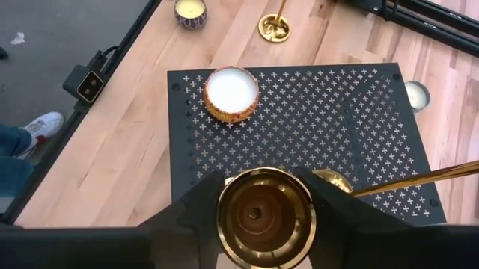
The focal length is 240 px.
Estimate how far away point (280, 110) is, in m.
0.305
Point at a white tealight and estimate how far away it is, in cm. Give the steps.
Position in the image: (416, 90)
Opposite edges: (412, 81), (421, 108)
Apparent size = sqrt((421 - 412)^2 + (108 - 81)^2) = 28 px
Real size: about 5.5 cm
Depth = focal length * real size / apparent size = 240 * 5.5 / 28 = 47.1 cm
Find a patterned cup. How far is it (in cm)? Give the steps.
Position in the image: (193, 13)
Opposite edges: (175, 14), (206, 14)
Apparent size = 206 - 175 = 31 px
Real size: about 5.7 cm
Depth = focal length * real size / apparent size = 240 * 5.7 / 31 = 44.1 cm
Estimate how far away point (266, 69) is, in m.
0.317
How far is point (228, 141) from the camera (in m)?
0.287
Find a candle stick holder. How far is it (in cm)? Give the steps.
Position in the image: (273, 25)
Opposite edges: (258, 24), (286, 20)
Apparent size = sqrt((286 - 258)^2 + (24 - 20)^2) = 28 px
Real size: about 5.9 cm
Depth = focal length * real size / apparent size = 240 * 5.9 / 28 = 50.6 cm
